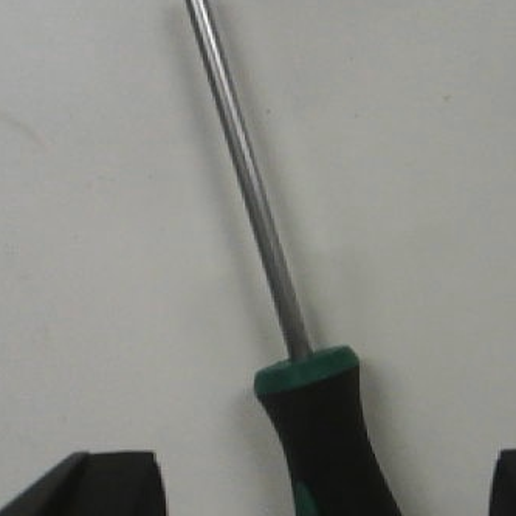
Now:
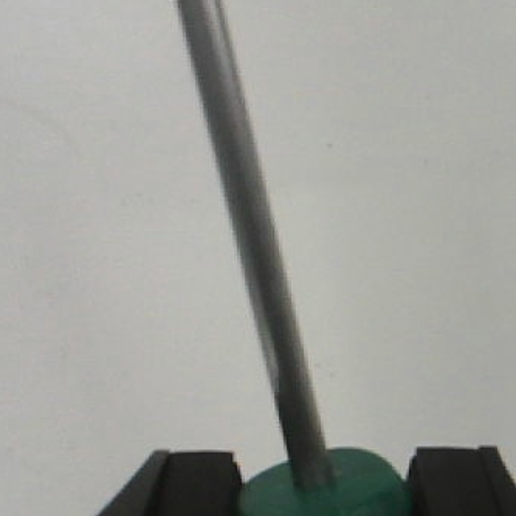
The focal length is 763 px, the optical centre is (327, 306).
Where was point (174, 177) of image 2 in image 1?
[133, 167]
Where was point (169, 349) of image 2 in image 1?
[147, 324]
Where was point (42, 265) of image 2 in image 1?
[23, 262]
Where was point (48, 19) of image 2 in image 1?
[5, 40]
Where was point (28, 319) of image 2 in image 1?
[16, 313]
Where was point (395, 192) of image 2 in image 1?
[335, 155]
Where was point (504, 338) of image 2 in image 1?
[453, 276]
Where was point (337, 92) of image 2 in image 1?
[270, 71]
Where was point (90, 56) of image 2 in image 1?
[46, 68]
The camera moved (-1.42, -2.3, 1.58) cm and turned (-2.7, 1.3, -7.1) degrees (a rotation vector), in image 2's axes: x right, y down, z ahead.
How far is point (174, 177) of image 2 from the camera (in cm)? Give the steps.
Same point in image 1: (133, 167)
Lens distortion: small
Corrected for the turn = (133, 167) rotated by (2.7, -1.3, 7.1) degrees = (134, 104)
Shift in y = 104 - 177 = -73 px
Pixels from centre = 104 - 306 = -202 px
Depth = (focal length * move down - pixels from centre * move ahead) / shift = (763 * (-2.3) - (-202) * 1.58) / (-73) = (-1754.9 - (-319.16)) / (-73) = -1435.74 / (-73) = 19.7 cm
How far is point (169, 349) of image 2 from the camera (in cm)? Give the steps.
Same point in image 1: (147, 324)
Lens distortion: small
Corrected for the turn = (147, 324) rotated by (2.7, -1.3, 7.1) degrees = (130, 265)
Shift in y = 265 - 349 = -84 px
Pixels from centre = 265 - 306 = -41 px
Depth = (focal length * move down - pixels from centre * move ahead) / shift = (763 * (-2.3) - (-41) * 1.58) / (-84) = (-1754.9 - (-64.78)) / (-84) = -1690.12 / (-84) = 20.1 cm
